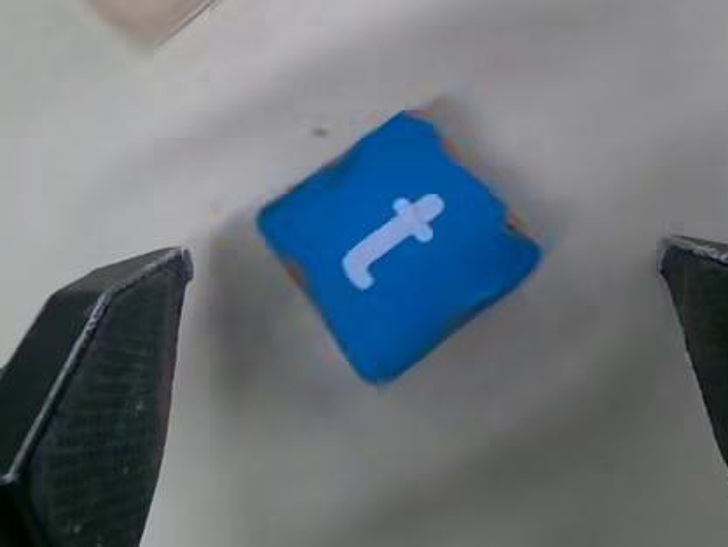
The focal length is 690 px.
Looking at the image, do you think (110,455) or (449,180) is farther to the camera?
(449,180)

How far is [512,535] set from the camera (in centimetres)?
9.5

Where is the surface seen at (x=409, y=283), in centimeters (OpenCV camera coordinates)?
(0.7, 0.1, 10.2)

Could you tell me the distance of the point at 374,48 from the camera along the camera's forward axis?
0.382 feet

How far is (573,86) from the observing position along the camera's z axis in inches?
4.34

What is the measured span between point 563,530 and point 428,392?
0.084ft

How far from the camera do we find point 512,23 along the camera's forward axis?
0.115 m

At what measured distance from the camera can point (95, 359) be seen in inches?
2.72

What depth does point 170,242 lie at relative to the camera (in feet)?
0.375

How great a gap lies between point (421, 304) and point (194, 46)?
6.2cm

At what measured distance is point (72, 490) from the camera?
6.5 centimetres

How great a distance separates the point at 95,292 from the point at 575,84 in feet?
0.263

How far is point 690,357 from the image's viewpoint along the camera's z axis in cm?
9.8

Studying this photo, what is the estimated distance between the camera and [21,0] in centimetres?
12.7

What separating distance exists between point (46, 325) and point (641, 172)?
0.282ft

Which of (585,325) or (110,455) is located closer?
(110,455)

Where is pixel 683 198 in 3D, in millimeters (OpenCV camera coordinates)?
(49, -12, 104)

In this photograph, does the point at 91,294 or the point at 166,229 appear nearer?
the point at 91,294

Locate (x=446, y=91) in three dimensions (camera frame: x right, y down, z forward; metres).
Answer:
(0.014, -0.030, 0.113)
